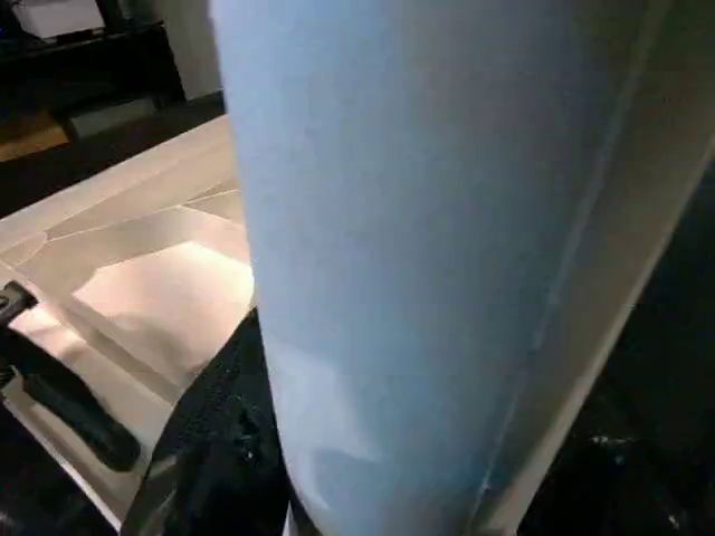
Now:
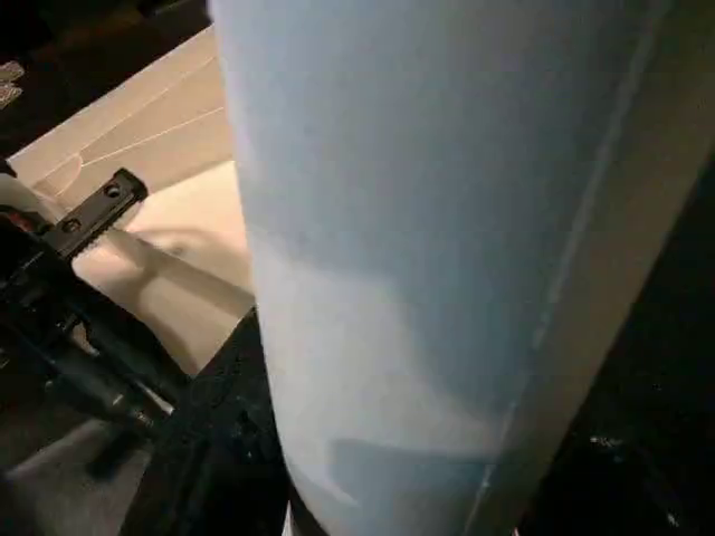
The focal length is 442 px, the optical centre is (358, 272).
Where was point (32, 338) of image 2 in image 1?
out of view
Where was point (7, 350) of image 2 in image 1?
out of view
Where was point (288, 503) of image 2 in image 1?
on the gripper
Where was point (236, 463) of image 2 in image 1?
on the gripper
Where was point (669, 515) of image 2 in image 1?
on the gripper
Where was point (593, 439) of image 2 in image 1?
on the gripper
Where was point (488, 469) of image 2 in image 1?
on the gripper
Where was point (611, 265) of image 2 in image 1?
on the gripper
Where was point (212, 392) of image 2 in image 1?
on the gripper
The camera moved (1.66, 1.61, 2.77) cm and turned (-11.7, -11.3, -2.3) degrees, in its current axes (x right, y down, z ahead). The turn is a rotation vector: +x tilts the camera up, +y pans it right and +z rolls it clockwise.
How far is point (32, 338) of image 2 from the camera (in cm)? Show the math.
Same point in image 1: out of view, so can't triangulate
Depth by eye ≈ 16.6 cm
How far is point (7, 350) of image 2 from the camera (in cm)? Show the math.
Same point in image 1: out of view, so can't triangulate
Depth by eye ≈ 17.2 cm
